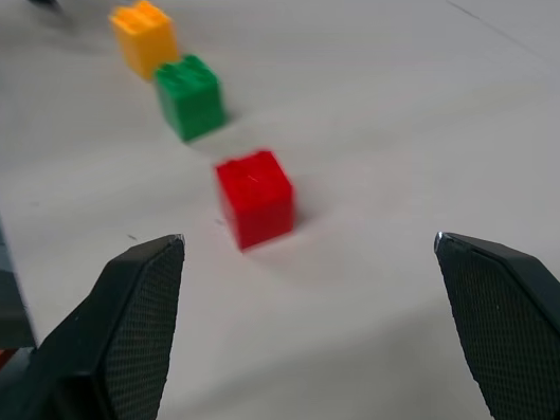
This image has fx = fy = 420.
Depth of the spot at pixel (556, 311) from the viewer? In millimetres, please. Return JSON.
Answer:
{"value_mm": 66}
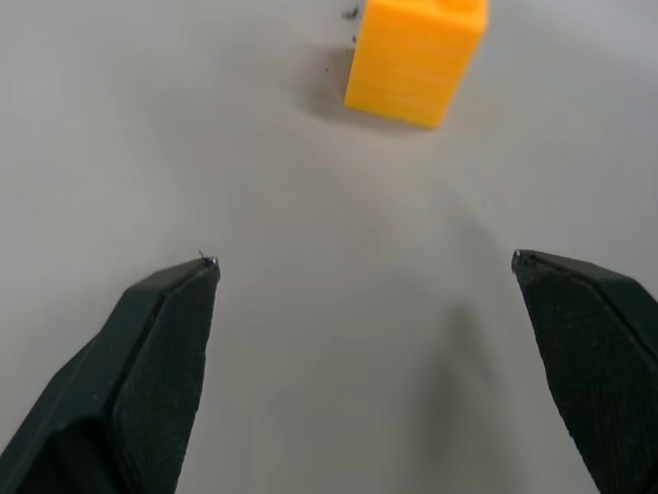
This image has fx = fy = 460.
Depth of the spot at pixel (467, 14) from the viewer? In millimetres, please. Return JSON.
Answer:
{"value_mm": 121}
